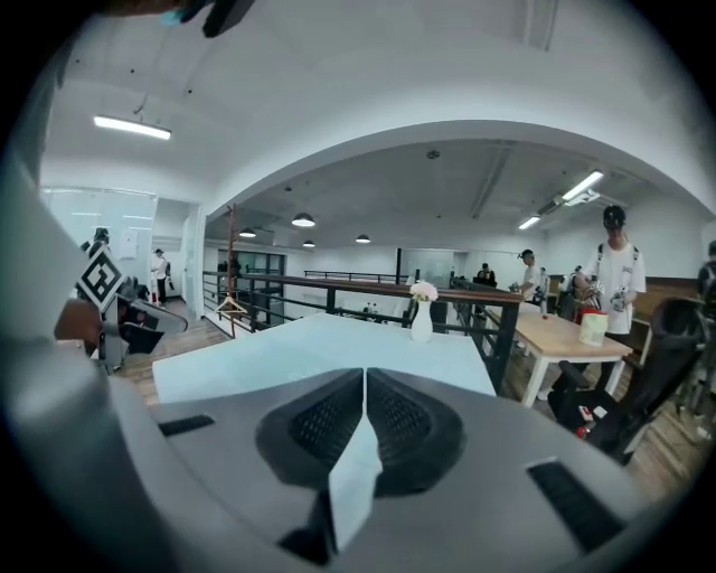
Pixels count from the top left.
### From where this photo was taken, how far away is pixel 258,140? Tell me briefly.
Around 1.80 meters.

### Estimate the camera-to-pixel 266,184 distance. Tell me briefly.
Approximately 1.77 meters.

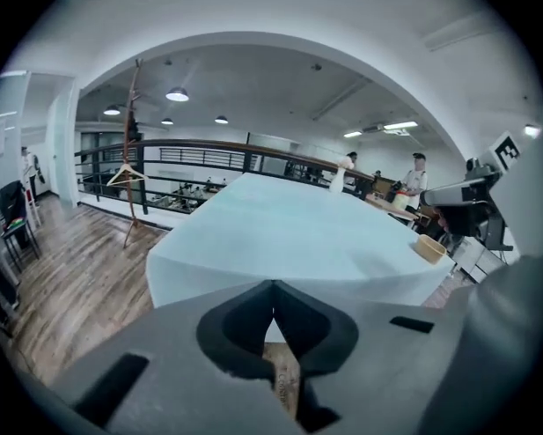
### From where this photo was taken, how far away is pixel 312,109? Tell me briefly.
Around 4.40 meters.

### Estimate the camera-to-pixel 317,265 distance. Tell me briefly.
Approximately 0.21 meters.

